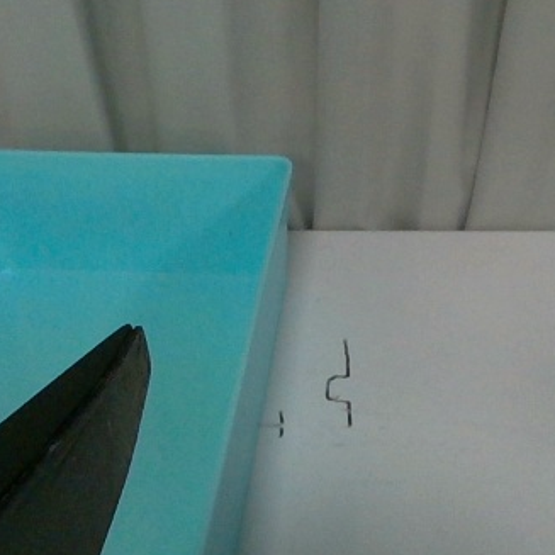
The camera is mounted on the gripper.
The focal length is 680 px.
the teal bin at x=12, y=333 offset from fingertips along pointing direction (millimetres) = 274
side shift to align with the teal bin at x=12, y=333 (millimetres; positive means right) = -239
